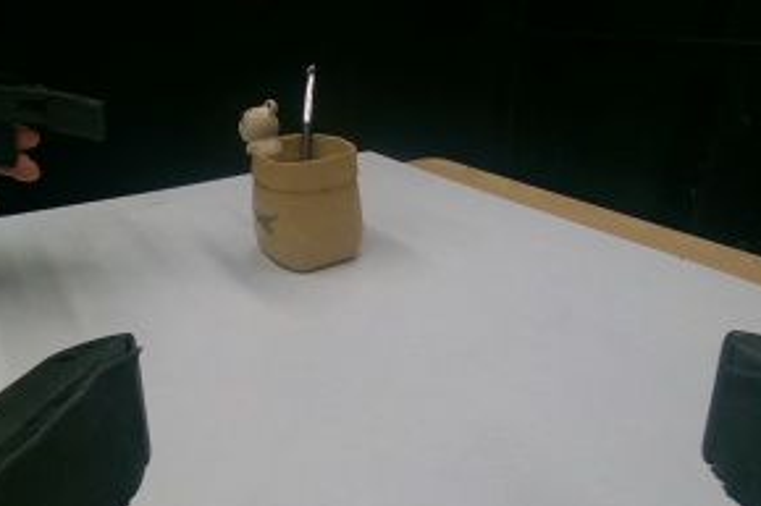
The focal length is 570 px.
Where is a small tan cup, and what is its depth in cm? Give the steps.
Position in the image: (305, 190)
Edge pixels: (307, 161), (307, 271)
Size in the image = 271 - 161 = 110 px
Real size ≈ 7.5 cm
Distance = focal length · real size / size in the image = 570 · 7.5 / 110 = 38.9 cm
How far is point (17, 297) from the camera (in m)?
0.369
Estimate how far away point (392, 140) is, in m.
1.381
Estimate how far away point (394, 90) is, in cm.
133.1
